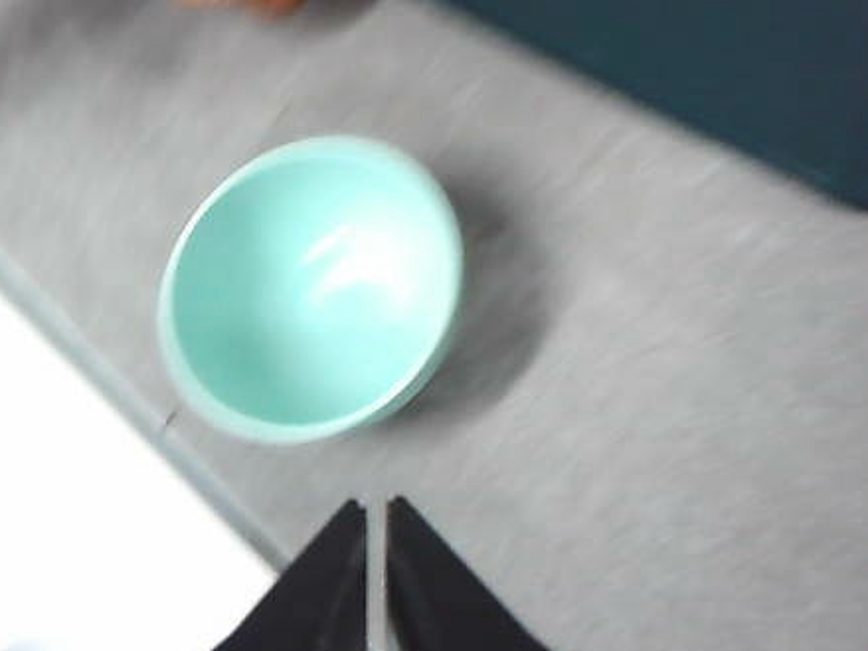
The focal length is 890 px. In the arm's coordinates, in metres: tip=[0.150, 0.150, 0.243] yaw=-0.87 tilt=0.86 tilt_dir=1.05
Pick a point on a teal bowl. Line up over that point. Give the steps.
Teal bowl: pixel (309, 301)
Where the gripper would land: (603, 640)
Offset right in the image ~ -0.109 m
Offset up in the image ~ 0.139 m
Image right, in the arm's axes = (cos(yaw), sin(yaw)) = (cos(-0.87), sin(-0.87)) = (0.645, -0.764)
Image up, in the arm's axes = (-sin(yaw), cos(yaw)) = (0.764, 0.645)
Move = offset right * image right + offset up * image up = -0.109 * (0.645, -0.764) + 0.139 * (0.764, 0.645) = (0.036, 0.173) m
Target = tip + move = (0.150, 0.150) + (0.036, 0.173) = (0.186, 0.323) m
Length of the move = sqrt(0.036**2 + 0.173**2) = 0.177 m
Already lined up (within 0.02 m)? 0.177 >= 0.02, so no
